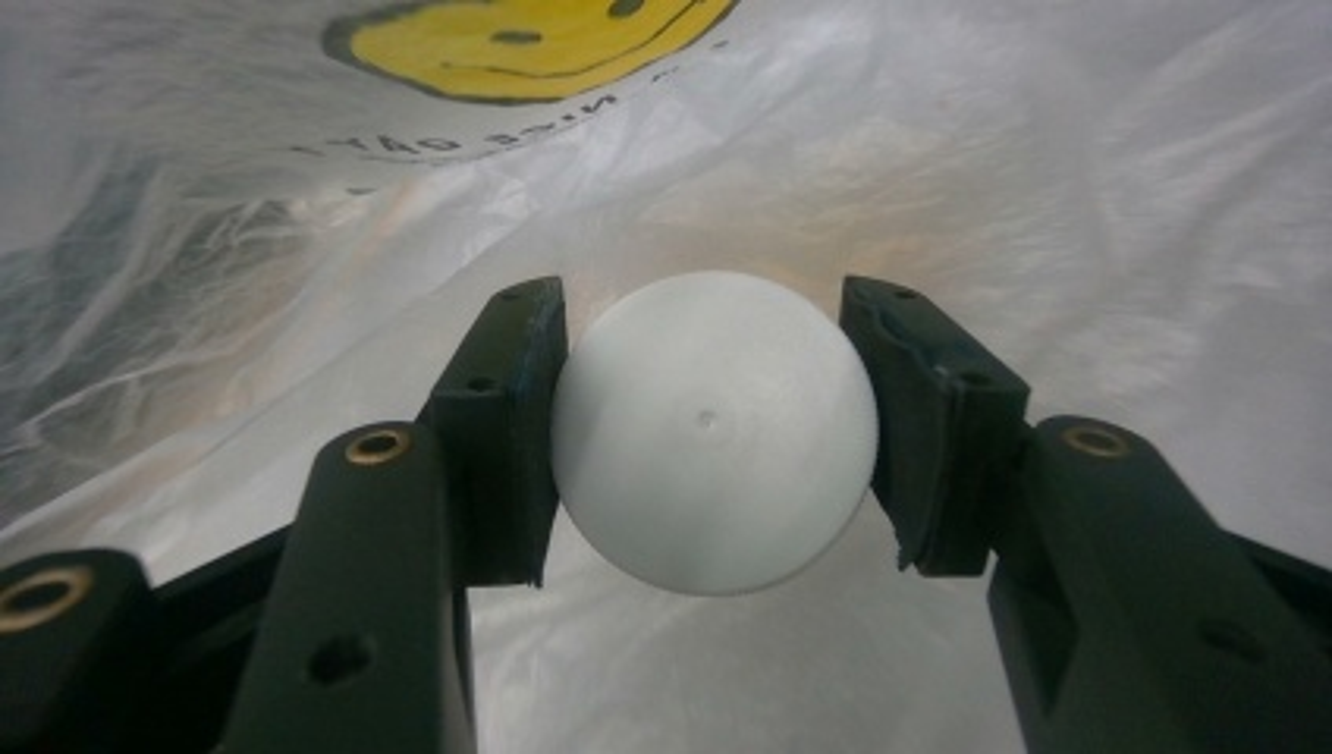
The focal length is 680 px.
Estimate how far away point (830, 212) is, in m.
0.23
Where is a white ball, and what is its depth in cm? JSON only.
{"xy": [714, 428], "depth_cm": 9.1}
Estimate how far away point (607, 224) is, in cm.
26.9
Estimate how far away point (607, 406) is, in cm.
9.6
